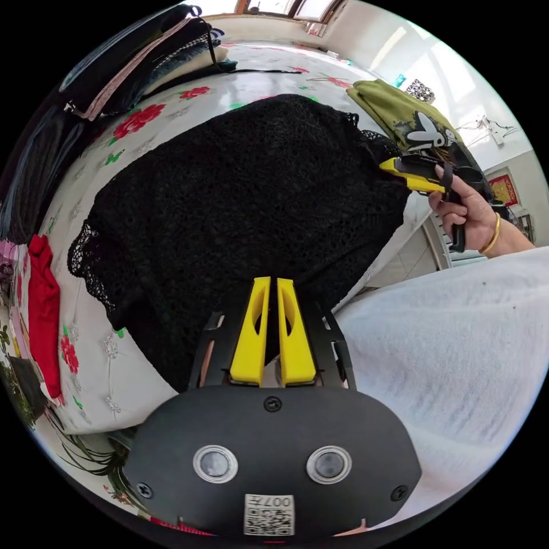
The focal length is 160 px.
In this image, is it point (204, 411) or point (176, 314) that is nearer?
point (204, 411)

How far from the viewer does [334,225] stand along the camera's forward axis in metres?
0.188

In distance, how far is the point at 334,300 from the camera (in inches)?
7.49

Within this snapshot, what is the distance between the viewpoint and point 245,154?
169mm

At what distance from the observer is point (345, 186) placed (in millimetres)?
193

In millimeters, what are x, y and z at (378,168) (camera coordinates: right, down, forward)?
(173, -187, 203)

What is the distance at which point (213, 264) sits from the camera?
0.164 m

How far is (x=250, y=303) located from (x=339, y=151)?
255 mm

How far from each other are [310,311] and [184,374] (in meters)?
0.170

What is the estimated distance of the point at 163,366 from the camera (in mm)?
146

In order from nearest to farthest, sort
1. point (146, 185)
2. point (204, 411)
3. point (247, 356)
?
point (204, 411) < point (247, 356) < point (146, 185)

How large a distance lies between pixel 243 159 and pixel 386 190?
219mm

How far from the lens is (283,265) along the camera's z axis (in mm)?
178

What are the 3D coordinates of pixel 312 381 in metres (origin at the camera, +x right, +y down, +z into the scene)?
(0.015, 0.045, 0.061)

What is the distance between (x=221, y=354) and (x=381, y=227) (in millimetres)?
248

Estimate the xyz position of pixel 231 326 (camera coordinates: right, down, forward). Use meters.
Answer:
(-0.025, 0.025, 0.081)

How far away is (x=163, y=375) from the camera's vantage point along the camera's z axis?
0.473 feet

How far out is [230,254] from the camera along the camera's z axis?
0.552ft

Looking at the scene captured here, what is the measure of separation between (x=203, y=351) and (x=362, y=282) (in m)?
0.245

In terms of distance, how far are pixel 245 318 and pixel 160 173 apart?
21.5cm

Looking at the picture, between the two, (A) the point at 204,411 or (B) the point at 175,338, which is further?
(B) the point at 175,338

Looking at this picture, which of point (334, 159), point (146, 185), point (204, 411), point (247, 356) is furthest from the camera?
point (334, 159)

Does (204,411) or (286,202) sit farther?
(286,202)
